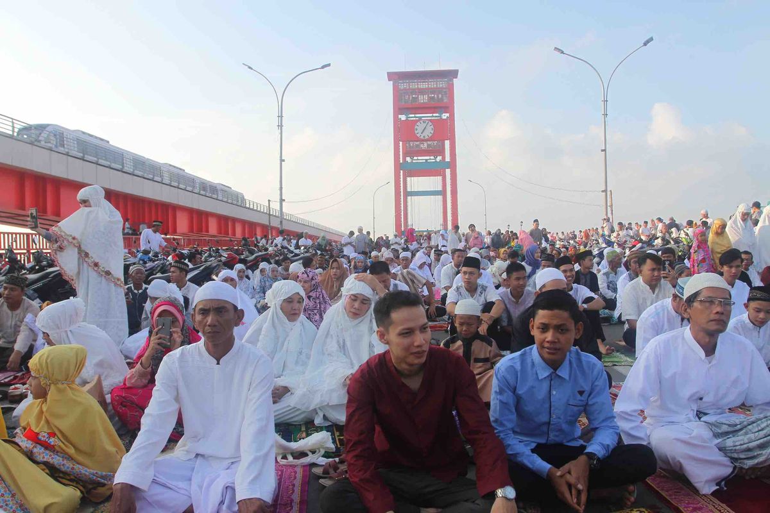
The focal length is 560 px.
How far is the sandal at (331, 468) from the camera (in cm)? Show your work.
Edges: (312, 469), (347, 469)
True size ≈ 19.3 cm
Apparent size = 347 - 312 = 35 px
Distance = focal length × true size / apparent size = 560 × 19.3 / 35 = 308.8 cm
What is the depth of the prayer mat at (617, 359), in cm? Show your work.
Edges: (601, 359), (634, 359)
True size ≈ 33.1 cm
Apparent size = 634 - 601 = 33 px
Distance = focal length × true size / apparent size = 560 × 33.1 / 33 = 561.7 cm
